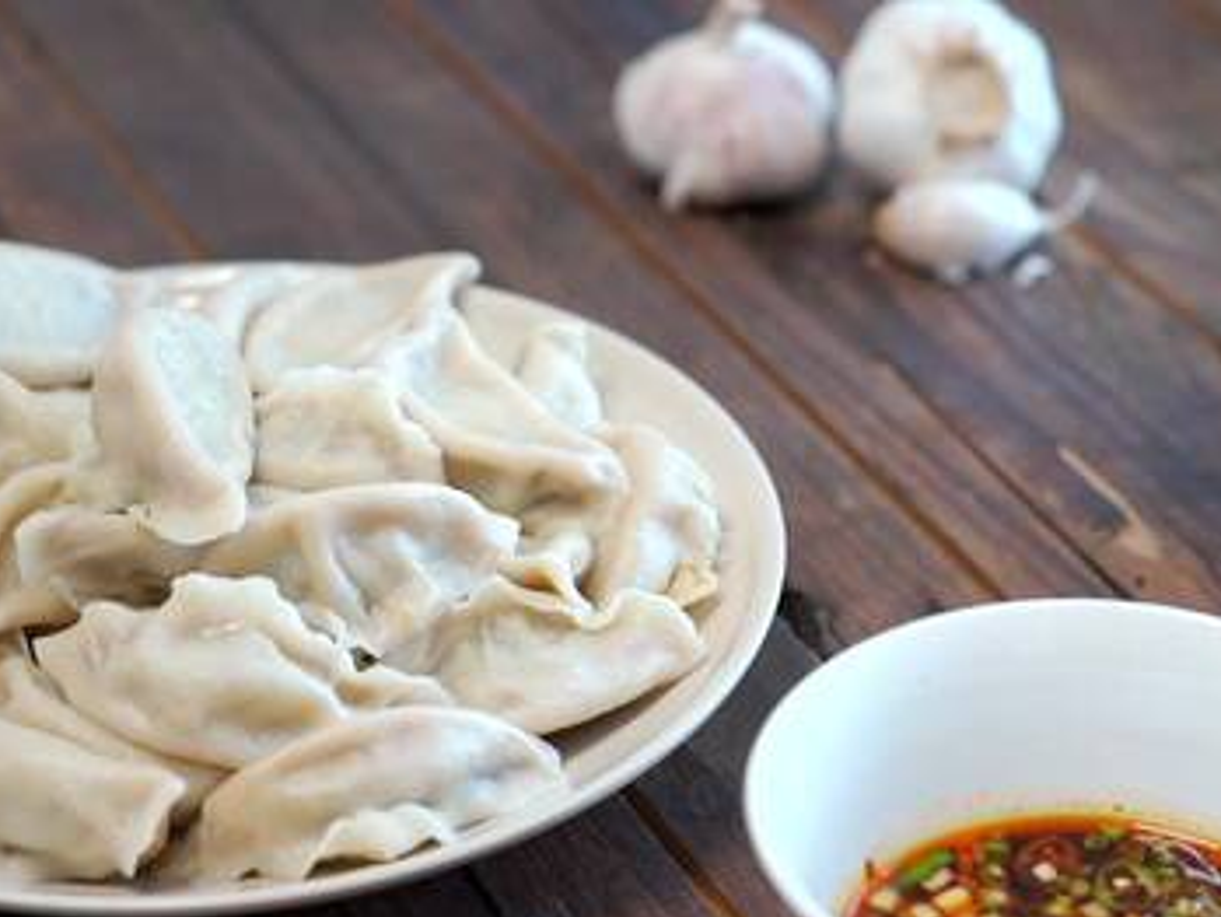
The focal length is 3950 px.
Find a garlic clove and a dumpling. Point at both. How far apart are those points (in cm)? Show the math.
Garlic clove: pixel (960, 225), depth ≈ 82.3 cm
Dumpling: pixel (211, 673), depth ≈ 62.2 cm
Difference across the image ≈ 15.5 cm
Depth difference = 82.3 − 62.2 = 20.1 cm
Total distance = √(difference across the image² + depth difference²) = √(15.5² + 20.1²) = 25.4 cm
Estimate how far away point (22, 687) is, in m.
0.64
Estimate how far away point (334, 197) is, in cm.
86.1
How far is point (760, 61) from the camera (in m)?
0.85
